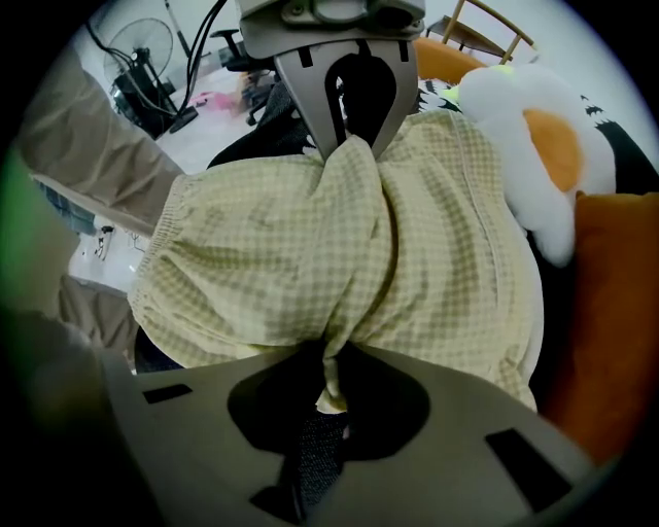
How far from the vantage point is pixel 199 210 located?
11.9 cm

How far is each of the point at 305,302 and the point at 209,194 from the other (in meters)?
0.141

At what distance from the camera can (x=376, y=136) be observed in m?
0.106

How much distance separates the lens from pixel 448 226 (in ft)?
0.398

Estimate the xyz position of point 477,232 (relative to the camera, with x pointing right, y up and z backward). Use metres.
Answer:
(0.134, 0.030, -0.113)

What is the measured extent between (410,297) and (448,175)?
13.8 cm

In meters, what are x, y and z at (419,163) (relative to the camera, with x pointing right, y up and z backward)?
(0.092, 0.106, -0.136)

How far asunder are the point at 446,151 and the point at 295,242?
0.661 ft

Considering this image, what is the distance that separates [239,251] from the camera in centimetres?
11.0

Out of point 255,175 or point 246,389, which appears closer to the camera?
point 246,389

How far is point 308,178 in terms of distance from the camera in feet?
0.410

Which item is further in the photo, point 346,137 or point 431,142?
point 431,142

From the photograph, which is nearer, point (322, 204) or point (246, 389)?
point (246, 389)

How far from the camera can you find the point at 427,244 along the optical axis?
11.5 centimetres

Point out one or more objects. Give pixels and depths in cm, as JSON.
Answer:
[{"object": "shorts", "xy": [332, 376], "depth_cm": 9.4}]

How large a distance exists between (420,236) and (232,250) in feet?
0.492

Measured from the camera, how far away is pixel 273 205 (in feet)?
0.392

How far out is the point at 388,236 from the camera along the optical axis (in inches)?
4.49
